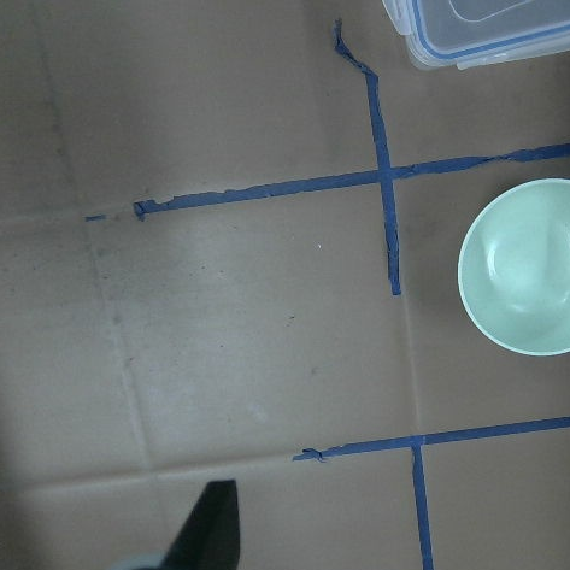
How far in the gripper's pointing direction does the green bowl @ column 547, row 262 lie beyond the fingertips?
Depth-wise, along the approach, the green bowl @ column 547, row 262 lies in front of the fingers by 0.316 m.
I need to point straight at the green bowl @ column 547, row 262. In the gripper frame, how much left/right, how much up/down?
Aligning the claw with the green bowl @ column 547, row 262 in the end effector's frame takes 0.142 m right and 0.052 m up.
